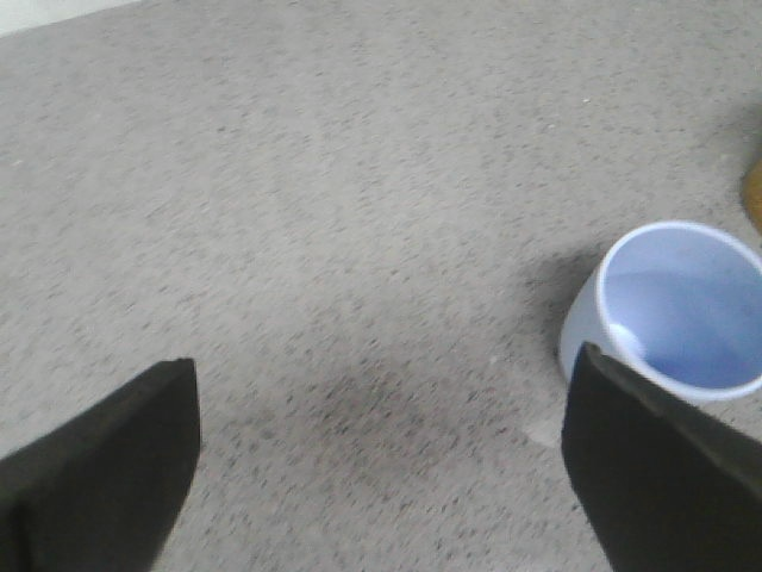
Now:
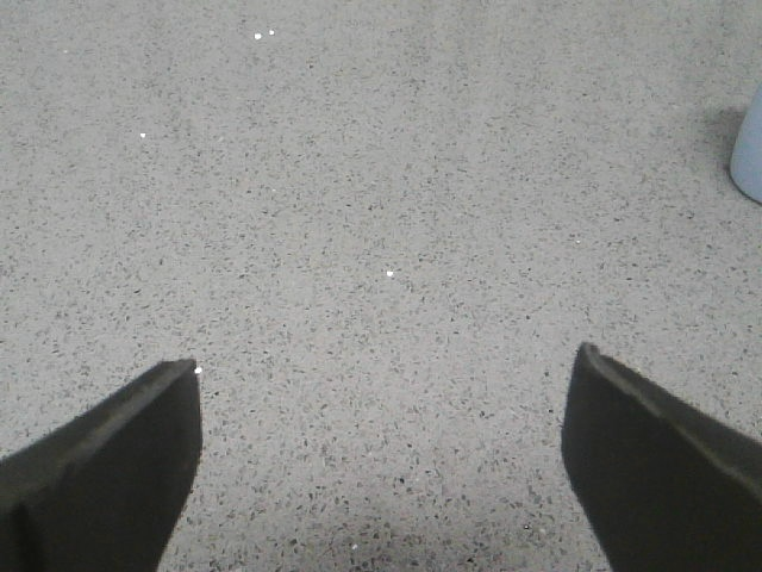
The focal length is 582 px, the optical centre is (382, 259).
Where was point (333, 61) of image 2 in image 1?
[85, 284]
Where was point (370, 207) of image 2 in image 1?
hidden
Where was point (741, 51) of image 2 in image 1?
[562, 158]
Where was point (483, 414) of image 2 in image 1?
out of view
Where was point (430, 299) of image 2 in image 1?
out of view
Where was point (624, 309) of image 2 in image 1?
out of view
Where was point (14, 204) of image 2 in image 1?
out of view
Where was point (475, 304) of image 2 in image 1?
out of view
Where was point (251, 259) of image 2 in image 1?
out of view
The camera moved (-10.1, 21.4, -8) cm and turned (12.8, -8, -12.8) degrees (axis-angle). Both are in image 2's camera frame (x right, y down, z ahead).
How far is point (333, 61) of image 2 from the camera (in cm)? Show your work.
In image 1: (85, 284)
Lens distortion: small
With the camera's turn undone = (85, 284) rotated by (-12.8, 8, 12.8) degrees = (163, 355)
Disparity in y = 355 - 61 = 294 px
Pixels from centre = 355 - 259 = 96 px
Depth = (focal length × move down - pixels from centre × move ahead) / disparity = (582 × 21.4 - 96 × (-8)) / 294 = (12454.8 - (-768)) / 294 = 13222.8 / 294 = 45.0 cm
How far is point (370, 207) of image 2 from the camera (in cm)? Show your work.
In image 1: hidden, so can't triangulate
Estimated depth ≈ 36.3 cm
